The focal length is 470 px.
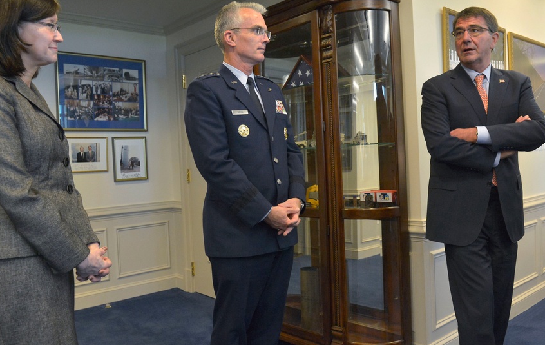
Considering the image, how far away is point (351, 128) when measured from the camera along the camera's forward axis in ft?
8.62

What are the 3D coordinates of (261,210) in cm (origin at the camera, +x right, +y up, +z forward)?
(-4, -13, 165)

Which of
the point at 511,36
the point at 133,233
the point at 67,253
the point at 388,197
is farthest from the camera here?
the point at 133,233

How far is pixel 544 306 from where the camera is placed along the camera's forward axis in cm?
357

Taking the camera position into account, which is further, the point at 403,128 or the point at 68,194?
the point at 403,128

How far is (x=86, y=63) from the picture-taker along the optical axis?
4.05 meters

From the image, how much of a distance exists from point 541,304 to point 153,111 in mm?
3609

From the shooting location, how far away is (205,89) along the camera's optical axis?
173cm

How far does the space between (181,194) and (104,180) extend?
73 centimetres

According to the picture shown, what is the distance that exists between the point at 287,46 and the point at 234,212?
1.52m

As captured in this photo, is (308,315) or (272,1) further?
(272,1)

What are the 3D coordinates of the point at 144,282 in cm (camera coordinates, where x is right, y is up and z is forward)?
(-120, -103, 439)

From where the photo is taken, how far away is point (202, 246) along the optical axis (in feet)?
14.0

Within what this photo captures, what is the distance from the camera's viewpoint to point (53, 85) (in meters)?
3.90

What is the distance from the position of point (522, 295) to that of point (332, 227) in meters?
1.77

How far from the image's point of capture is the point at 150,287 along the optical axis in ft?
14.5

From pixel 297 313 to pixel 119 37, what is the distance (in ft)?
9.66

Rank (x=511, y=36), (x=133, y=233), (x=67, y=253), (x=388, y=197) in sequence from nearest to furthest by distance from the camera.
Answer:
1. (x=67, y=253)
2. (x=388, y=197)
3. (x=511, y=36)
4. (x=133, y=233)

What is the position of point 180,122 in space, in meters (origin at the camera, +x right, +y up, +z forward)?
(-0.89, 0.47, 4.47)

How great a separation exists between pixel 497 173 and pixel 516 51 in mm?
1868

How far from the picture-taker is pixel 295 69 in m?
2.87

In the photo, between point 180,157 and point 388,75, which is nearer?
point 388,75

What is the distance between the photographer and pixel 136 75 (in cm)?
434
